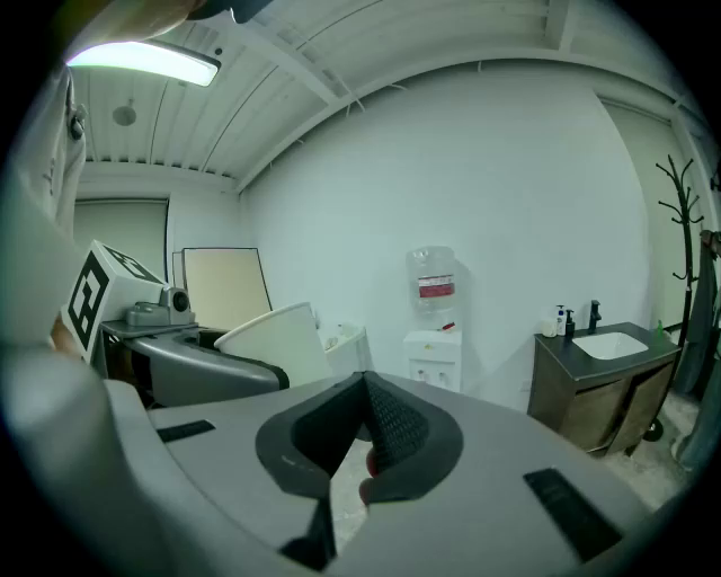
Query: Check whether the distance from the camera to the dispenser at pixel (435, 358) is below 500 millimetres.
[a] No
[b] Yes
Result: a
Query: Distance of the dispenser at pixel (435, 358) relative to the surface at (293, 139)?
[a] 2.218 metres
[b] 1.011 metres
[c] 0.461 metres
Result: a
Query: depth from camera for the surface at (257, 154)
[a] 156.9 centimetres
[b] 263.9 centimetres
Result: a
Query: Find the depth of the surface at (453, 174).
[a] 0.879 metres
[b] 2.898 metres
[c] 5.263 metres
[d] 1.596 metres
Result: a
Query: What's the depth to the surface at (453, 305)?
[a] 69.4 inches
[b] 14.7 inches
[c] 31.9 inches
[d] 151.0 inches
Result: c
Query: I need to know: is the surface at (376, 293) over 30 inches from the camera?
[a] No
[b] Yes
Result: b
